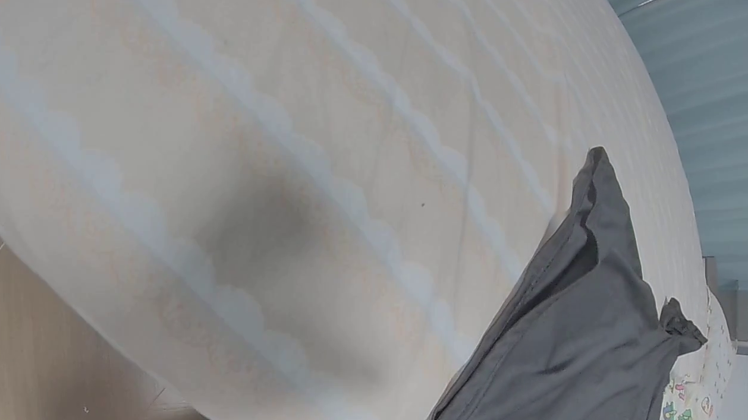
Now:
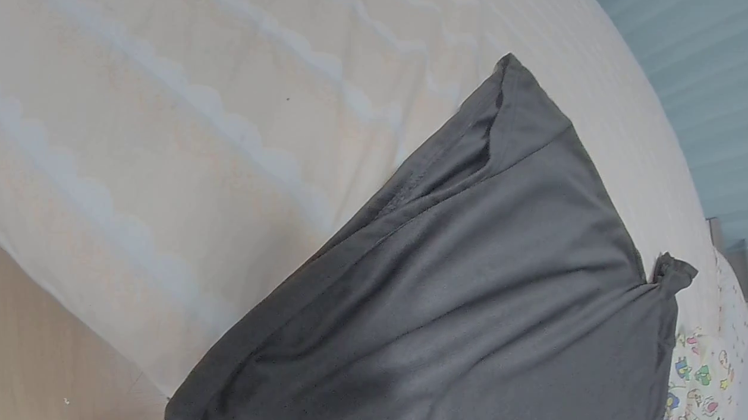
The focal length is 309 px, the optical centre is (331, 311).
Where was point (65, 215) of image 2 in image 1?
[200, 328]
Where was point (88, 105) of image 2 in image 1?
[217, 188]
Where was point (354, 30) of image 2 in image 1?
[472, 115]
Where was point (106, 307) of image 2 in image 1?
[245, 419]
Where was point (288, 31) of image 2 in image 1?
[419, 114]
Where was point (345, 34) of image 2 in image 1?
[466, 121]
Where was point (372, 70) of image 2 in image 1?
[487, 168]
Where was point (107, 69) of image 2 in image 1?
[235, 137]
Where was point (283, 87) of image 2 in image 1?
[420, 189]
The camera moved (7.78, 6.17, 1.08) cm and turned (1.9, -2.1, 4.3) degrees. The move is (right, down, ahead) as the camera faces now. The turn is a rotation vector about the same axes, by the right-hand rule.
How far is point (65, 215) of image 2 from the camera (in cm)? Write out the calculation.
Match in image 1: (200, 328)
Lens distortion: too large to triangulate
Depth ≈ 11.6 cm
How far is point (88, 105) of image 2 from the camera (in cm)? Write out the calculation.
Match in image 1: (217, 188)
Lens distortion: too large to triangulate
Depth ≈ 11.5 cm
